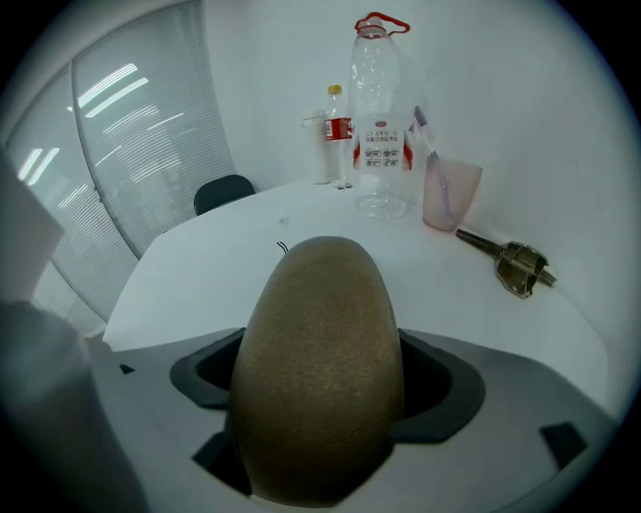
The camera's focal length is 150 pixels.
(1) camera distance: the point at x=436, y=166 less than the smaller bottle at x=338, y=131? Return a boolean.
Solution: True
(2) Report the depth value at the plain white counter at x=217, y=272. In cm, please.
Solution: Close to 19.5 cm.
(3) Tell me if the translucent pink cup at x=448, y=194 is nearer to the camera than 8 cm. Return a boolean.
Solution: False
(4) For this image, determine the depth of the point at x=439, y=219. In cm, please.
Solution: The point at x=439, y=219 sits about 19.5 cm away.
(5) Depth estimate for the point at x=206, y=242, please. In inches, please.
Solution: The point at x=206, y=242 sits about 10.4 in away.
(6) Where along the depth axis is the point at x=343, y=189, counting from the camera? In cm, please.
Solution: Roughly 37.6 cm from the viewpoint.
